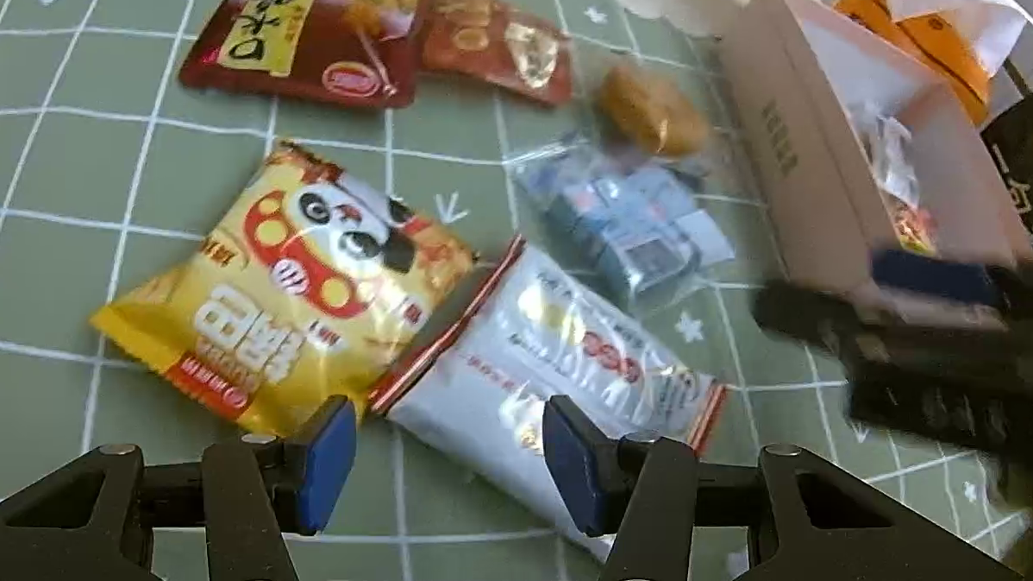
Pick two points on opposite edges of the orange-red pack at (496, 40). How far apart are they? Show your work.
True size ≈ 7.4 cm
Edge pixels: (426, 19), (573, 63)
Size in pixels = sqrt((573 - 426)^2 + (63 - 19)^2) = 153 px
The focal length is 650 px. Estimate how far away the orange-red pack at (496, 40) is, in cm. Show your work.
Distance = focal length * true size / size in pixels = 650 * 7.4 / 153 = 31.4 cm
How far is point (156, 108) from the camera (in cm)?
23.5
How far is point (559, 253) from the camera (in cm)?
25.4
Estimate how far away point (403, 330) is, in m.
0.204
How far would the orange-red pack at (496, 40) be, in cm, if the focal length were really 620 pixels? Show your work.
Distance = focal length * true size / size in pixels = 620 * 7.4 / 153 = 30.0 cm
